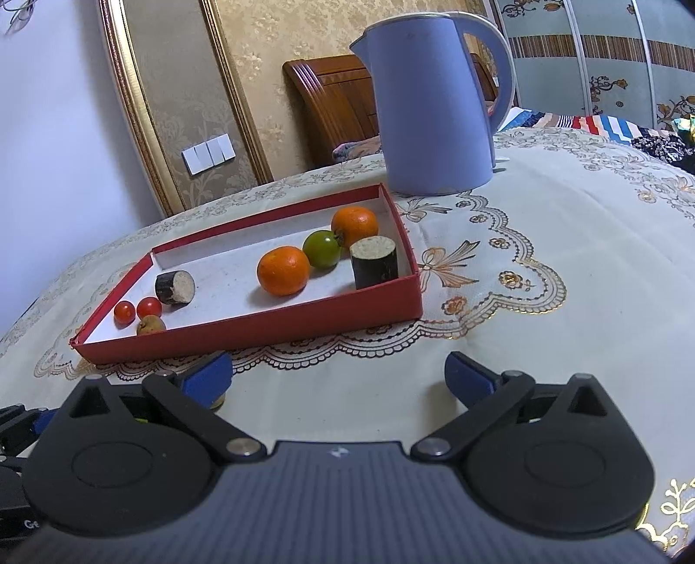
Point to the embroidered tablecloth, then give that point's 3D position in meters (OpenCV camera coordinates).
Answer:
(542,303), at (0.134, 0.019, 0.182)

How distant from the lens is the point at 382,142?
0.414m

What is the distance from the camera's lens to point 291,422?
0.164 metres

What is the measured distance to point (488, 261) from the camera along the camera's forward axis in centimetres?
23.6

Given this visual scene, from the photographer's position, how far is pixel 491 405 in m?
0.070

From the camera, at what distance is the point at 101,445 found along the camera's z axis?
46 millimetres

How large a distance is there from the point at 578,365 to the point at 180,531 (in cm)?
18.5

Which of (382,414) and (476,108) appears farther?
(476,108)

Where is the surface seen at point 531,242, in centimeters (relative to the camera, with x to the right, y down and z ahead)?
(16.4, -2.7, 24.1)

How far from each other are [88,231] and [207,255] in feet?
2.652

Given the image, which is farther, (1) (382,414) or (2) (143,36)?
(2) (143,36)

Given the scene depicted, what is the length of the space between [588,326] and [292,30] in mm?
1475

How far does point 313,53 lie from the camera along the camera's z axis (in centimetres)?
118.8

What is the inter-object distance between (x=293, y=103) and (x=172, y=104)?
1.684ft

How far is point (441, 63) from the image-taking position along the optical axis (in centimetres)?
30.9

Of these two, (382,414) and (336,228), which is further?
(336,228)

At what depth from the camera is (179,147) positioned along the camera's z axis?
91.4 centimetres

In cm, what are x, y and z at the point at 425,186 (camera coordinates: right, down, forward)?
(10.8, -11.0, 38.4)
